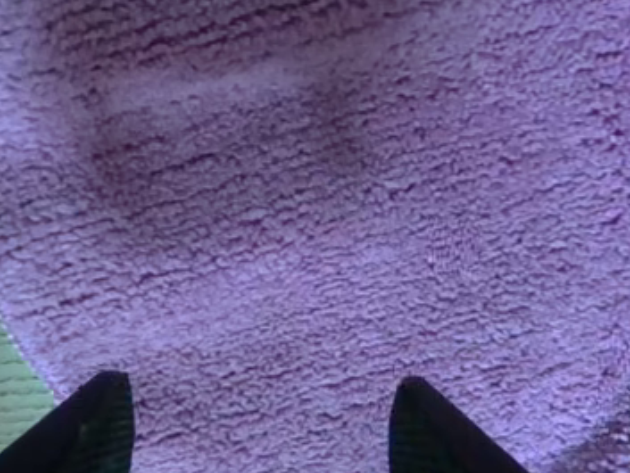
Operator: Where do I need to move, side to side and up and down, to be pointing at the whole cloth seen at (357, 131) in mm? Return JSON. Count left and up as positive.
Robot: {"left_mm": -23, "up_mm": 28}
Operator: I need the approach-axis distance from the fingertips to the whole cloth. I need it in mm. Return JSON.
Robot: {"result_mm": 52}
